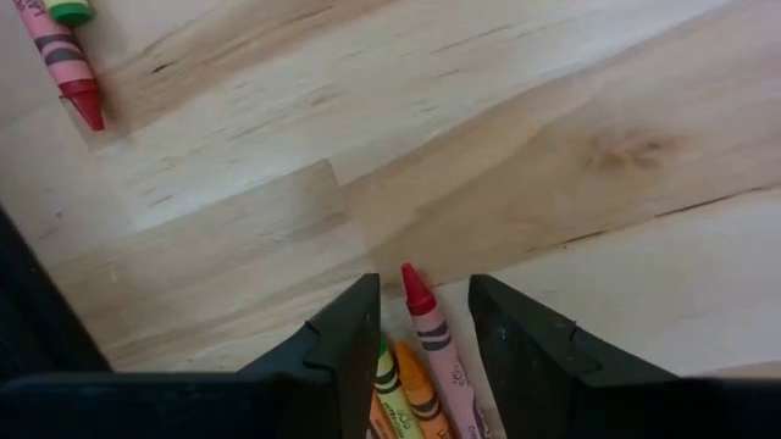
Prompt: Relative to where the hand is now, is the red crayon at x=53, y=35 left or right? Tell me briefly.
Response: Left for the red crayon at x=53, y=35.

Prompt: from the fingertips, is the orange crayon at x=416, y=383 under 50 millimetres away
Response: Yes

Prompt: Homework: in the wrist camera image, how far above or below the gripper axis is the red crayon at x=53, y=35? Tell me briefly.
Response: Nudge it 66 millimetres up.

